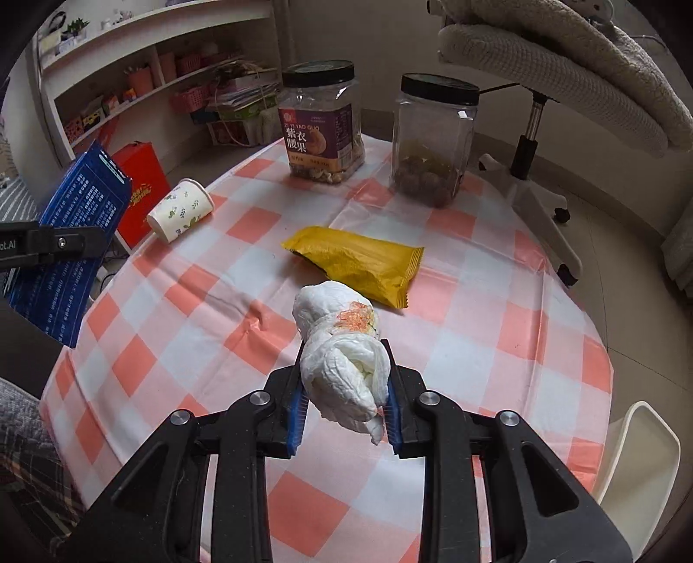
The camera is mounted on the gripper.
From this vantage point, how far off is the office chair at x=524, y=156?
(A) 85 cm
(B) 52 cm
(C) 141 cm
(B) 52 cm

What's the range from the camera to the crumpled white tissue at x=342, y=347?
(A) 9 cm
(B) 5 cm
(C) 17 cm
(A) 9 cm

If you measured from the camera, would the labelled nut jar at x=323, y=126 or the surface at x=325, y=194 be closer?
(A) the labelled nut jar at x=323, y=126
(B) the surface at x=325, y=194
(A) the labelled nut jar at x=323, y=126

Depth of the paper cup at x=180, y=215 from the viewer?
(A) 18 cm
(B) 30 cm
(B) 30 cm

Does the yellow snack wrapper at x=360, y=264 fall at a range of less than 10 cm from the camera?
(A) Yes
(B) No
(B) No

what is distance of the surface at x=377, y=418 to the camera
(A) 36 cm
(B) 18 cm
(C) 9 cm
(C) 9 cm

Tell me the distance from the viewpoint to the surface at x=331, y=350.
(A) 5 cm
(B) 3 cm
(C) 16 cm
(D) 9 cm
(D) 9 cm

